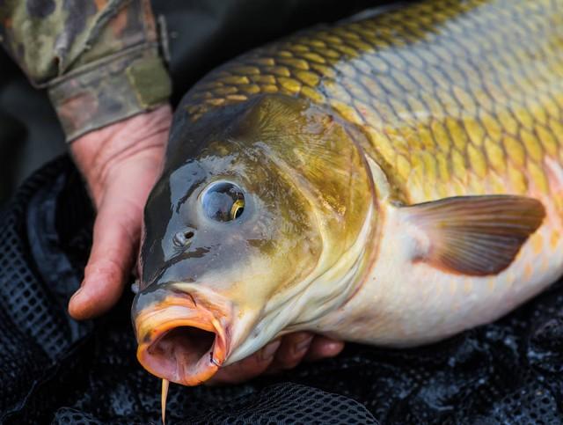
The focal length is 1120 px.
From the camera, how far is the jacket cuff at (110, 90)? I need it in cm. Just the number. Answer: 73.7
